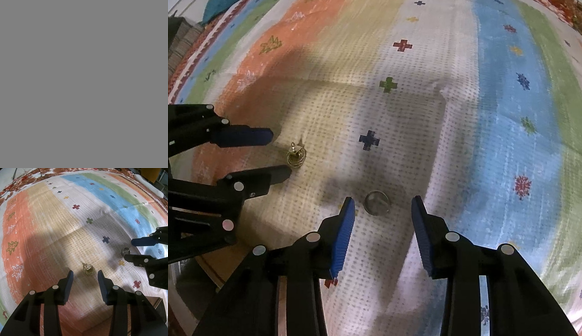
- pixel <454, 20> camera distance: 0.17 meters
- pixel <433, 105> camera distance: 0.14 meters
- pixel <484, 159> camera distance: 0.13 meters
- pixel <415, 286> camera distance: 0.12 meters
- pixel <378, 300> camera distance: 0.12 meters
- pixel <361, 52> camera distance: 0.17 meters
